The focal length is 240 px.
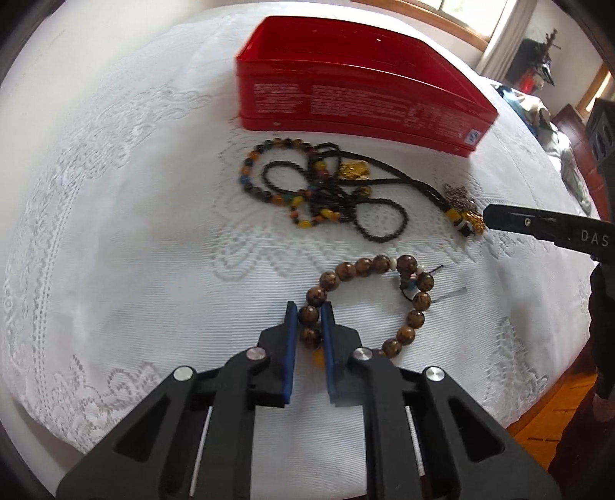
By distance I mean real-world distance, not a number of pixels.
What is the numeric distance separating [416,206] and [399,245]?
0.040 meters

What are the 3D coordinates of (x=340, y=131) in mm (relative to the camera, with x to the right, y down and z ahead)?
(28, -107, 187)

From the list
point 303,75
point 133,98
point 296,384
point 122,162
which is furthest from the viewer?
point 133,98

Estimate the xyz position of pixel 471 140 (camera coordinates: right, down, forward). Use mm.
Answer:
(168, -116, 181)

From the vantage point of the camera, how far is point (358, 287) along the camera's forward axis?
0.136m

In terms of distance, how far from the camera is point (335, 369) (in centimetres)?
7.5

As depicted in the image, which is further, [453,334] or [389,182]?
[389,182]

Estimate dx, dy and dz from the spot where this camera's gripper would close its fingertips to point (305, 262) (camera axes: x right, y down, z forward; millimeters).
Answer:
(-1, -29, 9)

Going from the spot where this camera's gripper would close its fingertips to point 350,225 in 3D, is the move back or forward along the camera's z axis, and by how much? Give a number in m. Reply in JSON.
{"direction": "forward", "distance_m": 0.022}

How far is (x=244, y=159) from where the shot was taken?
6.60 inches

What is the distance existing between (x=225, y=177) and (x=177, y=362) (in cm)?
12.9

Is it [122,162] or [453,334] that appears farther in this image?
[122,162]

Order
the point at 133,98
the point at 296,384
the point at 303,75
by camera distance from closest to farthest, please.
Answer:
the point at 296,384, the point at 303,75, the point at 133,98

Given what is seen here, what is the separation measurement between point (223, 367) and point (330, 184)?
130 millimetres

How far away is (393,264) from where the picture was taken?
0.473ft

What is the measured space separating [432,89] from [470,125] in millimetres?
63

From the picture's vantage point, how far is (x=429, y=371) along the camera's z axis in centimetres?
6.6

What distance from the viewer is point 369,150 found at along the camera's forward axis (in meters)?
0.184

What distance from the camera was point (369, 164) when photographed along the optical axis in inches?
6.92

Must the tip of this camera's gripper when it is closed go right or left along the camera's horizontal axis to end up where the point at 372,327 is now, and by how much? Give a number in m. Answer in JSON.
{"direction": "right", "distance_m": 0.037}

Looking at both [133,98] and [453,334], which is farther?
[133,98]

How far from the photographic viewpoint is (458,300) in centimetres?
13.8

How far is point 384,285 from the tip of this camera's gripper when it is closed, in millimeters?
49

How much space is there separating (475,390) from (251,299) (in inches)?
6.42

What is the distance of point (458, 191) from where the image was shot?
17.1 cm

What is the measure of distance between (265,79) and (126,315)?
18.9cm

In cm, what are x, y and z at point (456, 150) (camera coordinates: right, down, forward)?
(15.5, -10.8, 19.6)
